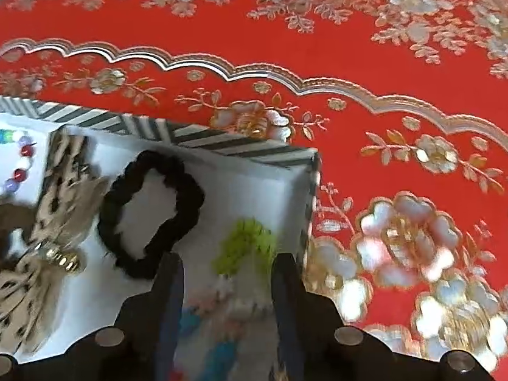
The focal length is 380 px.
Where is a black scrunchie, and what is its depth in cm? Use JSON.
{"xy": [178, 179], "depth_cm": 21.0}
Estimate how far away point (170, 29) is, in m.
0.296
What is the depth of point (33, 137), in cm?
24.5
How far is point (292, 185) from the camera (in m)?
0.200
